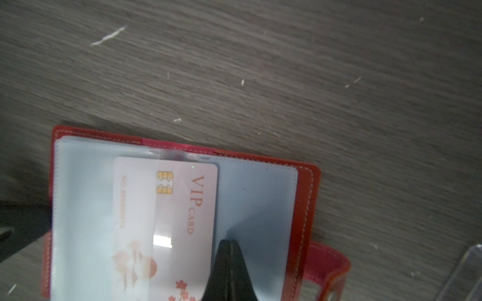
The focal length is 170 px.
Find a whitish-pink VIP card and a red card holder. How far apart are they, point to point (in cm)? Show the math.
Whitish-pink VIP card: pixel (164, 192), depth ≈ 8.6 cm
Red card holder: pixel (308, 171), depth ≈ 9.1 cm
Gap in the image plane ≈ 7.6 cm
Depth gap = 9.1 - 8.6 = 0.5 cm
Distance = sqrt(gap in the image plane^2 + depth gap^2) = sqrt(7.6^2 + 0.5^2) = 7.6 cm
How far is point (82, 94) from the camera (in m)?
0.100
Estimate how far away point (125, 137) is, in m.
0.097
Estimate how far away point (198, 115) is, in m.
0.095
